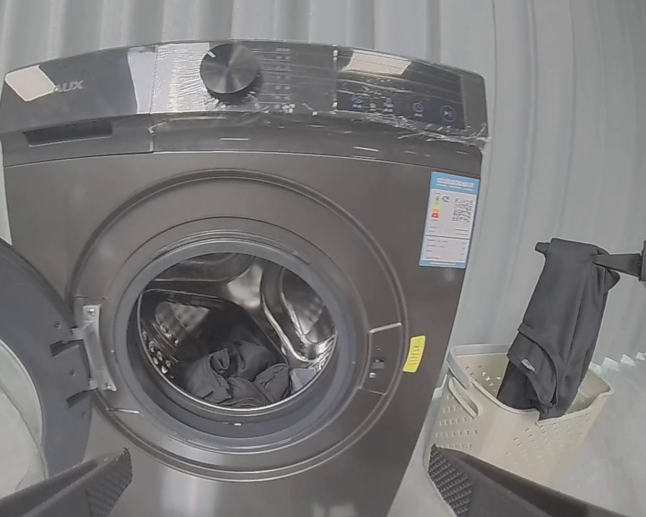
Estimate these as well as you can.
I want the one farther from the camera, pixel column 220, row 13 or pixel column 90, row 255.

Between pixel column 220, row 13 and pixel column 90, row 255, the object deeper in the scene is pixel column 220, row 13.

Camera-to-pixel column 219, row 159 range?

The estimated depth of pixel column 219, row 159 from the camera is 0.317 m.

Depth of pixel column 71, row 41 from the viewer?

From the viewpoint of this photo, pixel column 71, row 41 is 0.629 m away.

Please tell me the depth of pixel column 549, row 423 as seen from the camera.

From the look of it, pixel column 549, row 423 is 0.530 m from the camera.

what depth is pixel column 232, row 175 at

The photo places pixel column 232, row 175 at a depth of 0.329 m.

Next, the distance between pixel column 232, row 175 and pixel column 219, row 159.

A straight line from pixel column 232, row 175 to pixel column 219, row 159 would be 0.022 m long.

